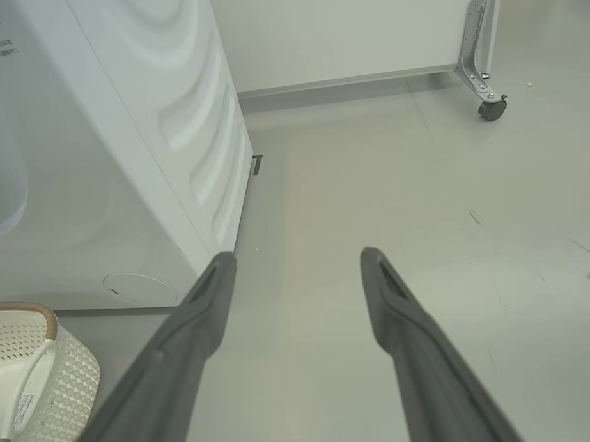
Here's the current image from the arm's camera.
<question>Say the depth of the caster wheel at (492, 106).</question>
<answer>around 75.3 cm</answer>
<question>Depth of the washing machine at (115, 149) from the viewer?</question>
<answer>around 29.8 cm</answer>
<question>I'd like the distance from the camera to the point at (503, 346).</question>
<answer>around 44.2 cm</answer>
